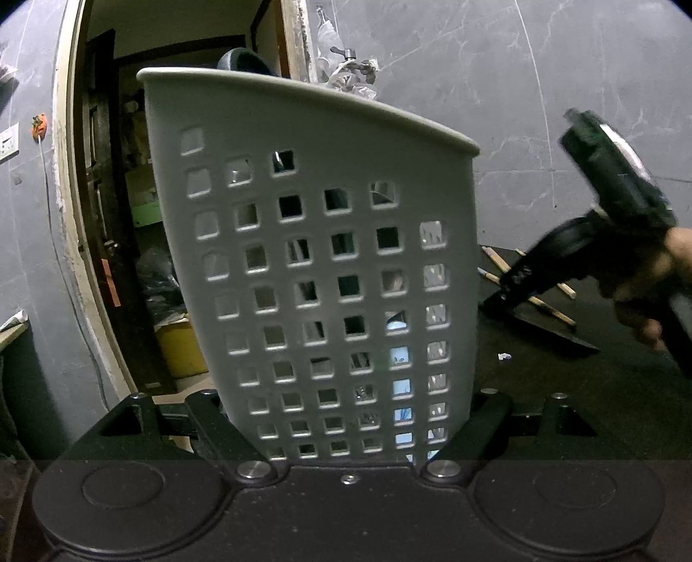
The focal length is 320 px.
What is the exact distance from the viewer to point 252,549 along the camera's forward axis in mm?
38

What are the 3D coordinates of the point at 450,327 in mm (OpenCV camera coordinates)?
(26, 8, 80)

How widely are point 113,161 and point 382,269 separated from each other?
1717mm

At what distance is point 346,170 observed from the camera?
0.217 ft

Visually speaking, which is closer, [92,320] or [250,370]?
[250,370]

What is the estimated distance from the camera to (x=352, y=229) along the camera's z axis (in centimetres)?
7.1

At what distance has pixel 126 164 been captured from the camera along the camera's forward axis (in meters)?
1.539

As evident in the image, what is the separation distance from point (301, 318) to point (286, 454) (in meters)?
0.046

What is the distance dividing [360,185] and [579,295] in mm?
358

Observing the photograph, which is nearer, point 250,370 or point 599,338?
point 250,370

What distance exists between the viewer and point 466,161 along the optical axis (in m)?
0.067

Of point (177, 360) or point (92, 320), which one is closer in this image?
point (92, 320)

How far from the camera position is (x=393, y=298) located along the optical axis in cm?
7.7

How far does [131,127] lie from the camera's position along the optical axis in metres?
1.489

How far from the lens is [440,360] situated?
0.084 meters

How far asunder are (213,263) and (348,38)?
3.316 feet

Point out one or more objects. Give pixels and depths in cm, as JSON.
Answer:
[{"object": "grey perforated utensil basket", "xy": [320, 267], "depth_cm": 7.4}]

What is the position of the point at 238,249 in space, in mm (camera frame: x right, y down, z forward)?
(-25, -11, 70)
